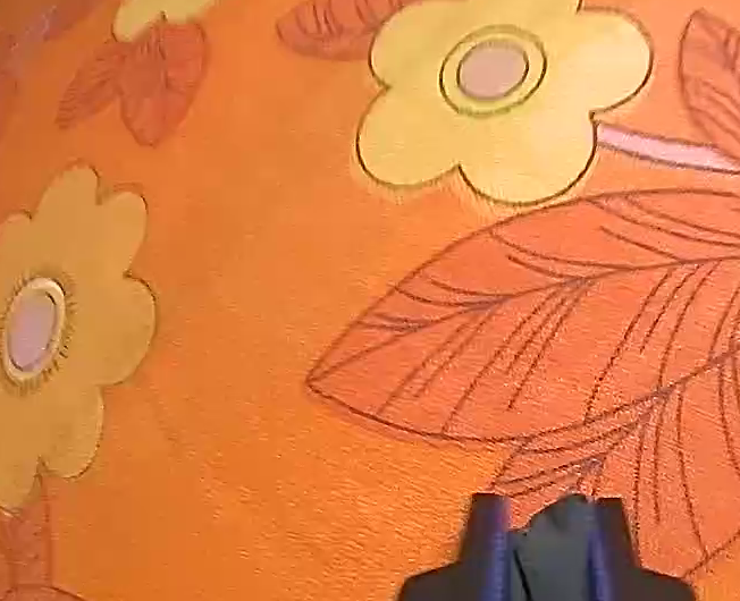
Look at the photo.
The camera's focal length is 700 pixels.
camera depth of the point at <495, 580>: 9.4cm
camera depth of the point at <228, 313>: 19.1cm
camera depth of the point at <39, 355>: 21.6cm
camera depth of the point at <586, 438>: 14.6cm
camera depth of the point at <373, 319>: 17.4cm
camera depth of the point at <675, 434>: 13.9cm
